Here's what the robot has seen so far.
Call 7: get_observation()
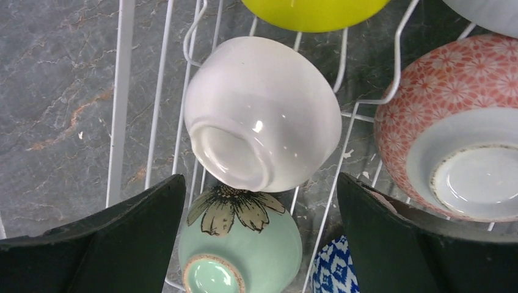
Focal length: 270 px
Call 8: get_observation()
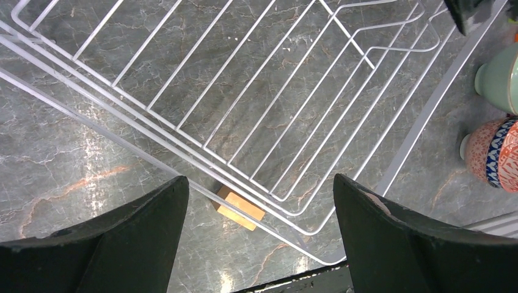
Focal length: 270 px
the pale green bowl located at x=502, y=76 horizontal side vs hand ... right
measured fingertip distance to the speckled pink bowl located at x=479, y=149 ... 16.6 inches
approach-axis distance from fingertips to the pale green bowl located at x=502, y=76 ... 9.5 inches
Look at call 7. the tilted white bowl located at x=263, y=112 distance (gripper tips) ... 1.5 inches
